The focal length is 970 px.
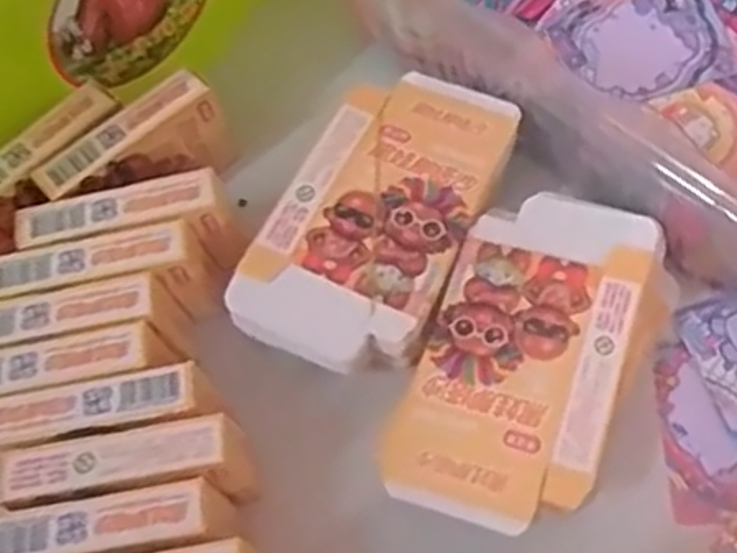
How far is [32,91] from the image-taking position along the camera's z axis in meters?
0.457

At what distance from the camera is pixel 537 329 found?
421 mm

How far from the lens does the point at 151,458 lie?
15.63 inches

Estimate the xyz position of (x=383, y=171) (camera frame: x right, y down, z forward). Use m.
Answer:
(0.007, -0.049, 0.454)

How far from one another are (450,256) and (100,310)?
152 millimetres

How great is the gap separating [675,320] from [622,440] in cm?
6.7

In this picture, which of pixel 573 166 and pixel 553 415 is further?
pixel 573 166

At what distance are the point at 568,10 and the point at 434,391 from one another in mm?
218

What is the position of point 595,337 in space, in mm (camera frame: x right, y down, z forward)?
(97, 26, 413)

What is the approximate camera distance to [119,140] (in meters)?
0.467

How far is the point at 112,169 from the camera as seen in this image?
0.471m

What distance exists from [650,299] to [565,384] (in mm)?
75

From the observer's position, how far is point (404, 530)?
432mm

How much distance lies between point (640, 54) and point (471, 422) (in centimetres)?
20.8

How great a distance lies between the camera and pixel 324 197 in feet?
1.479

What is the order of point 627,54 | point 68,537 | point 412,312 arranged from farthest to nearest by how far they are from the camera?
point 627,54
point 412,312
point 68,537

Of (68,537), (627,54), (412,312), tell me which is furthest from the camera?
(627,54)

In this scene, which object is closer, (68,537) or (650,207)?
(68,537)

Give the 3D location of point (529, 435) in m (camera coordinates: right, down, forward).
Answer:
(0.067, 0.066, 0.405)

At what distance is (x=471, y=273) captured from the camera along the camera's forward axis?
437 millimetres

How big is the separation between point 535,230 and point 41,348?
21.9 cm

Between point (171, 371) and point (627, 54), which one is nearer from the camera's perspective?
point (171, 371)

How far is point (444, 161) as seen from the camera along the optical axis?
0.457 meters
